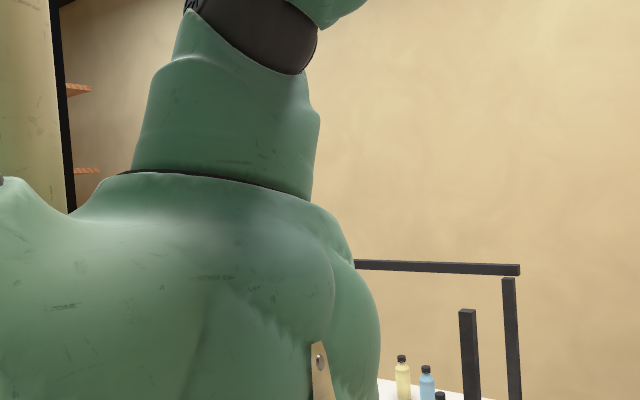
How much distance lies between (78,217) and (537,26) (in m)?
2.44

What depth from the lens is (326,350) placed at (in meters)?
0.28

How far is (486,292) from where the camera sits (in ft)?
8.29

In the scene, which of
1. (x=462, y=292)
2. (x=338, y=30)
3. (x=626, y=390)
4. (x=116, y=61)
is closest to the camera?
(x=626, y=390)

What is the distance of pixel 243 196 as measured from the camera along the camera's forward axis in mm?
317

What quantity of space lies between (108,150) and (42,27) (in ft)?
13.98

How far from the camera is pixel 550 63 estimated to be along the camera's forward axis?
89.95 inches

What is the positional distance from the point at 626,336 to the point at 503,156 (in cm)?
95.7

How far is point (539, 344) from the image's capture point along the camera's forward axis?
239.9 cm

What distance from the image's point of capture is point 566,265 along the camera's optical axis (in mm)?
2307

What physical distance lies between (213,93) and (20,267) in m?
0.20

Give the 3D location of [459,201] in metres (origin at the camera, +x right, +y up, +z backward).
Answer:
(0.717, -0.008, -2.570)

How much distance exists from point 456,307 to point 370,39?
5.021 ft

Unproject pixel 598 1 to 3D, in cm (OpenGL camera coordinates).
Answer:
(120.3, 85.7, -216.1)

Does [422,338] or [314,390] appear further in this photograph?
[422,338]

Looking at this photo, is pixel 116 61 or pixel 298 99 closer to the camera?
pixel 298 99

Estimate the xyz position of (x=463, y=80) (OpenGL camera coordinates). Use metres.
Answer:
(0.721, 0.600, -2.514)

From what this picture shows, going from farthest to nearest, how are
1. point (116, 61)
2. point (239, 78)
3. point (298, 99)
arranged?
point (116, 61) > point (298, 99) > point (239, 78)

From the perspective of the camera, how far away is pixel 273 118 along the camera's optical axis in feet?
1.21

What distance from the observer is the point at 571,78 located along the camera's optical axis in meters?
2.24

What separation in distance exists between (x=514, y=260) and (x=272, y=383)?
7.926 feet

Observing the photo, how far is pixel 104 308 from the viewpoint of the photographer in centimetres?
18.6

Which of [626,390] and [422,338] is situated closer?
[626,390]
